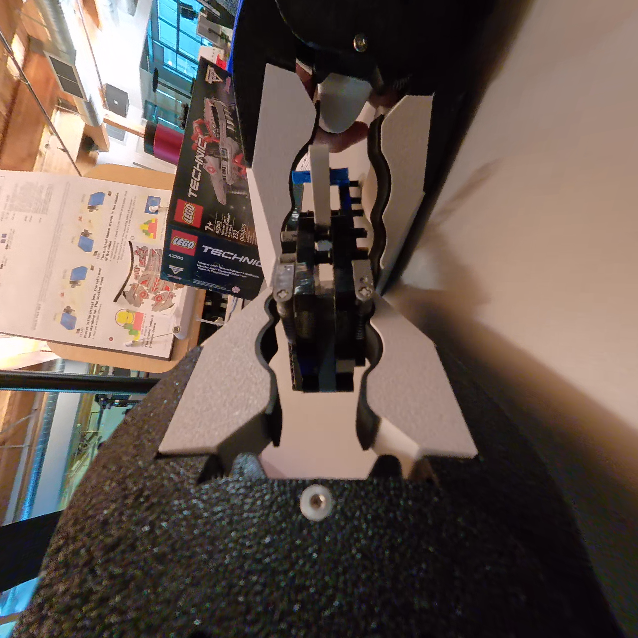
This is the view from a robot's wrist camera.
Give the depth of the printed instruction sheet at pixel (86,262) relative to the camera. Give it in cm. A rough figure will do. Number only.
45
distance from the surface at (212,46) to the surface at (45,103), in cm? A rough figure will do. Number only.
276
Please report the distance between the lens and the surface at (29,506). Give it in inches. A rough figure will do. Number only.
175
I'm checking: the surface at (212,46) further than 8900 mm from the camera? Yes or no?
no
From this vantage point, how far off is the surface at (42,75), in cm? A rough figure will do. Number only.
406
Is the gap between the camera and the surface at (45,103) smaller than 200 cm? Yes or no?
no
